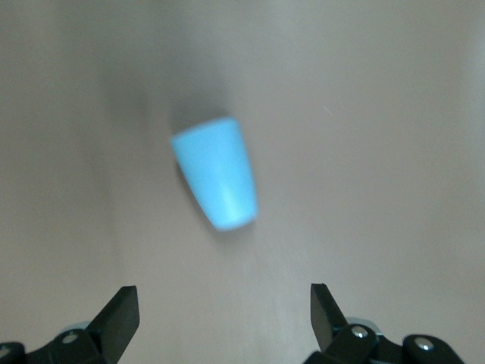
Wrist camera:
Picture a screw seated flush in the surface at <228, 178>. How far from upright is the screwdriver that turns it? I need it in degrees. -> 17°
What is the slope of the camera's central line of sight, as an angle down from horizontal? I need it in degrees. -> 88°
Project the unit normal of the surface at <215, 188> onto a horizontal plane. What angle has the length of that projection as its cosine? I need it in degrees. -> 83°
